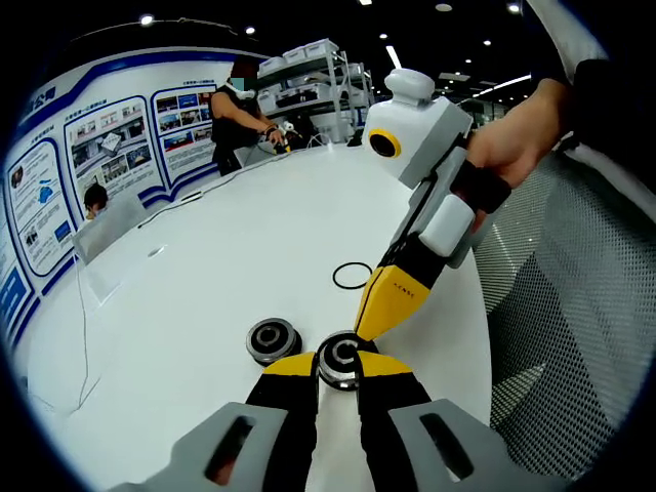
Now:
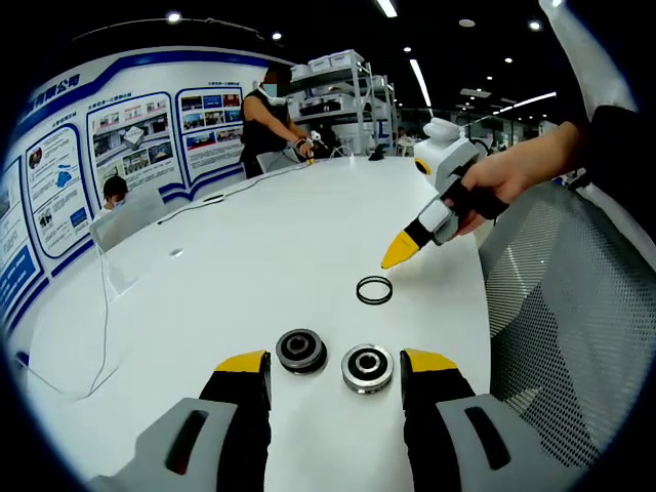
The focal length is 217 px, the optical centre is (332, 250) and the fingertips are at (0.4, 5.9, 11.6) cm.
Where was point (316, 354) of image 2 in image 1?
[289, 345]
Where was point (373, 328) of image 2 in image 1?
[351, 313]
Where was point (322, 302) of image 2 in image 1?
[296, 290]
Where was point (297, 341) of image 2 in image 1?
[268, 331]
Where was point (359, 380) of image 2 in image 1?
[337, 373]
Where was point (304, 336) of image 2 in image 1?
[276, 326]
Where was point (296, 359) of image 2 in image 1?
[267, 352]
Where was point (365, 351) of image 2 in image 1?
[343, 338]
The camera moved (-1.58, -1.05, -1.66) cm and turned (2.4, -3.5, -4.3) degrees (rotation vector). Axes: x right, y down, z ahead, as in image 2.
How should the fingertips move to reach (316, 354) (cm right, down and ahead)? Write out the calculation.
Same point in image 1: (289, 345)
Lens distortion: too large to triangulate
Depth by eye ≈ 16.6 cm
Right of the camera ≈ -1.3 cm
Down from the camera ≈ 8.6 cm
Offset = (right, down, depth) - fingertips = (-1.3, 8.6, 16.6) - (0.4, 5.9, 11.6) = (-1.7, 2.7, 5.0) cm
Would the fingertips close on that exact spot? no
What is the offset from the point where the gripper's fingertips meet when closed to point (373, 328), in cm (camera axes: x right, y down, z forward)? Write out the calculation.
Same point in image 1: (351, 313)
Lens distortion: too large to triangulate
Depth by eye ≈ 20.5 cm
Right of the camera ≈ 4.1 cm
Down from the camera ≈ 7.8 cm
Offset = (right, down, depth) - fingertips = (4.1, 7.8, 20.5) - (0.4, 5.9, 11.6) = (3.7, 1.9, 8.9) cm
Would the fingertips close on that exact spot? no
